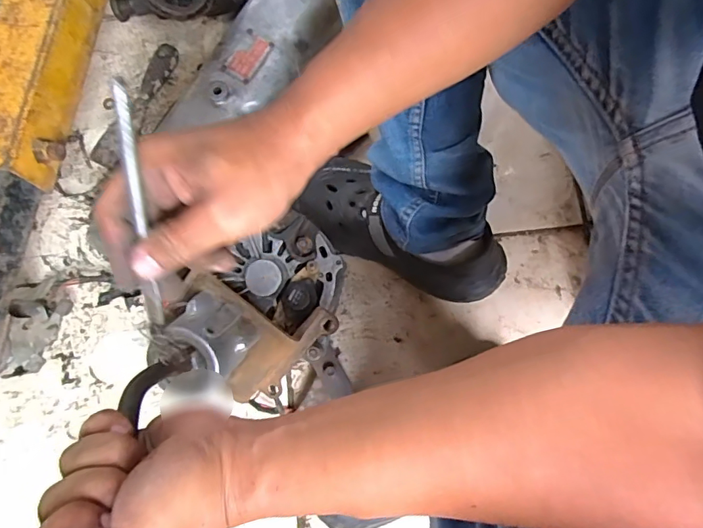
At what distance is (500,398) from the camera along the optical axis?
20.1cm

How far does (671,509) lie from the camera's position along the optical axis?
0.173 metres

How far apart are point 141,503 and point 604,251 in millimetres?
298

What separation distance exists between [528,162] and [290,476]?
54.7 centimetres

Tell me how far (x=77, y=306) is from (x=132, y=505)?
48.0cm

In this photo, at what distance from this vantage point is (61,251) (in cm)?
61.9

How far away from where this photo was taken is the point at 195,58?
68.9 centimetres

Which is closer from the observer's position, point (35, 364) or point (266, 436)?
point (266, 436)

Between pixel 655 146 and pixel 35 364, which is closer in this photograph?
pixel 655 146

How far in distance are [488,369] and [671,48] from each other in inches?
9.03

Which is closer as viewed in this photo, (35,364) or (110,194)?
(110,194)

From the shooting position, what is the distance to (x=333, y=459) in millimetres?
215

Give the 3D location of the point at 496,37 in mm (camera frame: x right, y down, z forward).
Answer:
(83, -130, 276)

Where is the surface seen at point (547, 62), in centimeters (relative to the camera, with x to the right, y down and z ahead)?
(13.5, -13.9, 33.1)

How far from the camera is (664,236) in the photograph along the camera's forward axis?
281mm

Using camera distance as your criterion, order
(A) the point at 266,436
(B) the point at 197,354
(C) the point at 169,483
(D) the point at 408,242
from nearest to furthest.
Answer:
(C) the point at 169,483, (A) the point at 266,436, (B) the point at 197,354, (D) the point at 408,242

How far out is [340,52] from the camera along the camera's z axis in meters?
0.260

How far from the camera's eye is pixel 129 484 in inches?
8.24

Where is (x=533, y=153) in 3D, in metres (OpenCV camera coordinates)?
(0.243, -0.147, 0.640)

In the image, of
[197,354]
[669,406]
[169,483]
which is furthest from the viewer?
[197,354]

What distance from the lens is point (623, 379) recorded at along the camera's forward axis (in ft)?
0.620

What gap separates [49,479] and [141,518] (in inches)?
18.25

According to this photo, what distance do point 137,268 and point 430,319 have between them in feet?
1.343
